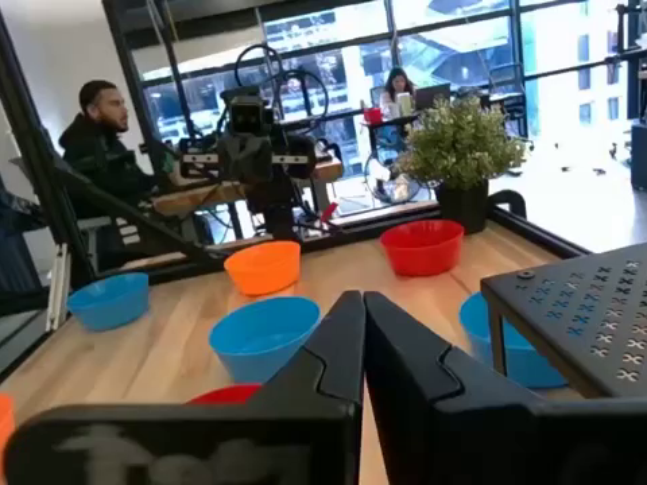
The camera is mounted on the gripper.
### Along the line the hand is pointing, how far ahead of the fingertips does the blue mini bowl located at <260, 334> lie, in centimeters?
33.4 cm

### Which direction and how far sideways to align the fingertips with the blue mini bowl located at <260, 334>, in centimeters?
left 8.9 cm

